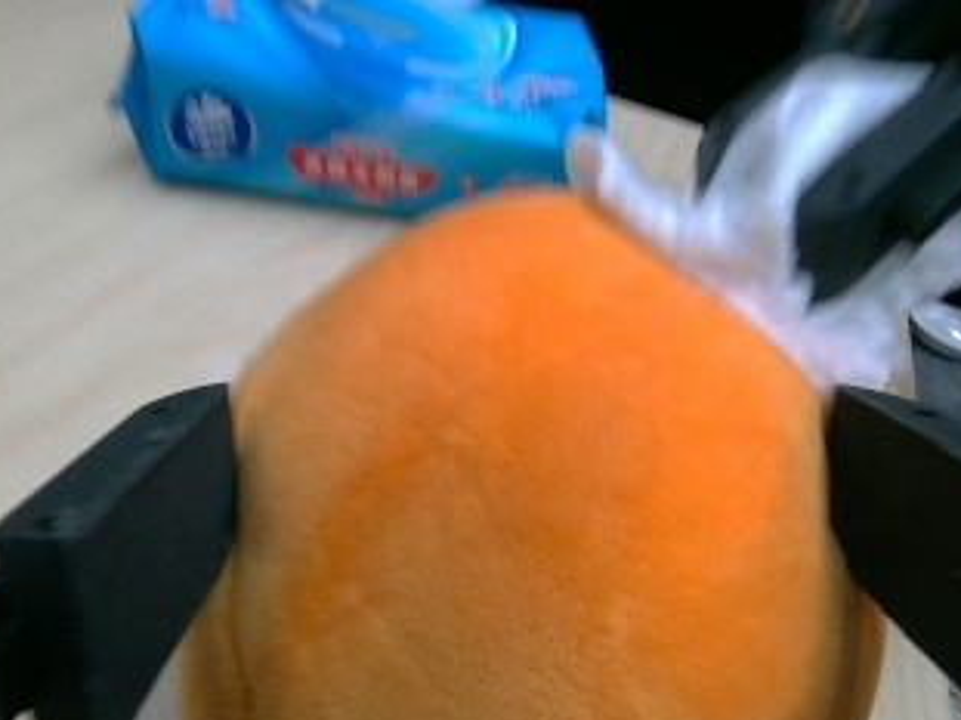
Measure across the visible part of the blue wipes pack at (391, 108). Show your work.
Actual size: about 19.7 cm
Edges: (122, 108), (604, 108)
Size in pixels = 604 - 122 = 482 px
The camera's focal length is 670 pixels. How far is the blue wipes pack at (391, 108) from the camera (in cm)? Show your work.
Depth = focal length * actual size / size in pixels = 670 * 19.7 / 482 = 27.4 cm
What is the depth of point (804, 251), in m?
0.098
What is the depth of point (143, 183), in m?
0.289
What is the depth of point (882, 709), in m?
0.171
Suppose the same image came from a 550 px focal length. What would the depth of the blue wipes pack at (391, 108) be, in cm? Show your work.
Depth = focal length * actual size / size in pixels = 550 * 19.7 / 482 = 22.5 cm
